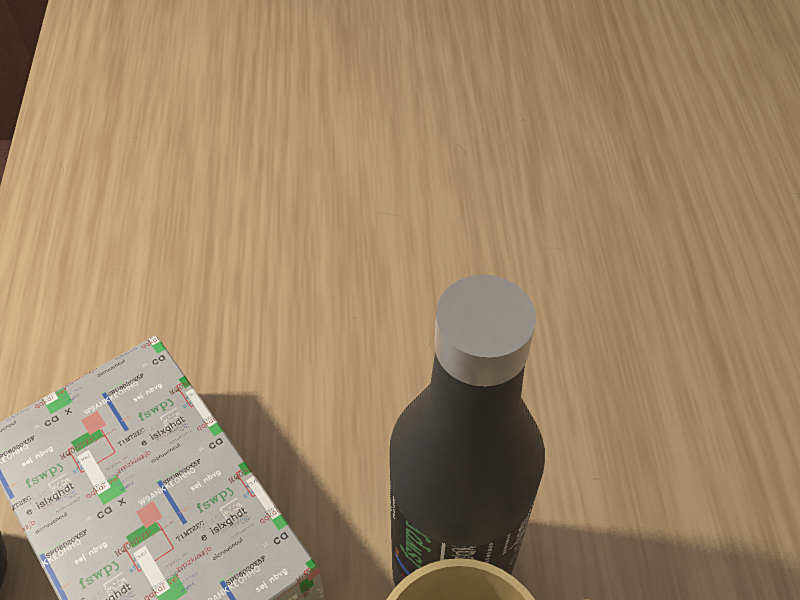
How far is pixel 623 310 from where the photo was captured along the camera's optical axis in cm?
54.9

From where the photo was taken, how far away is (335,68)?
2.222 ft

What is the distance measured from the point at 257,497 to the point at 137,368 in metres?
0.096

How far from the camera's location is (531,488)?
0.332 metres

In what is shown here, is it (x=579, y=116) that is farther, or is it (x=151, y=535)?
(x=579, y=116)

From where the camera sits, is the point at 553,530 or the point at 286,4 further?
the point at 286,4

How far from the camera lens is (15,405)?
51.2cm

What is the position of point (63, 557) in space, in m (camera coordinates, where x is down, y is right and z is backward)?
(0.114, -0.149, -0.396)

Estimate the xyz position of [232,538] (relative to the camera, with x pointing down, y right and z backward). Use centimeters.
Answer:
(10.7, -7.5, -40.1)

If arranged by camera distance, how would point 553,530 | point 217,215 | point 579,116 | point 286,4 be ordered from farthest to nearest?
point 286,4 → point 579,116 → point 217,215 → point 553,530

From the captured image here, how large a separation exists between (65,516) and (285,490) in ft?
0.386

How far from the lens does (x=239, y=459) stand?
0.423 meters

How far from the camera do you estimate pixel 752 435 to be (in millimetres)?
501

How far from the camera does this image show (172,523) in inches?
15.94

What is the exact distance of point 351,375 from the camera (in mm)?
523

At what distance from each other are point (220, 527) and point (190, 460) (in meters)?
0.037

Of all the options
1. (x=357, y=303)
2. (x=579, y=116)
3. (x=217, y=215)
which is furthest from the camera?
(x=579, y=116)

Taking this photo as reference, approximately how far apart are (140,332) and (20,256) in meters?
0.104

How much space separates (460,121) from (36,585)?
0.404 meters

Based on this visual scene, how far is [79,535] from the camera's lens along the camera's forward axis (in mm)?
402

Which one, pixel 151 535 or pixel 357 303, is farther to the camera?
pixel 357 303

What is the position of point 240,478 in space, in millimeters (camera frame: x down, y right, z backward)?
(83, -74, -417)

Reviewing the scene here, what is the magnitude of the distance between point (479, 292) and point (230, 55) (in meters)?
0.478
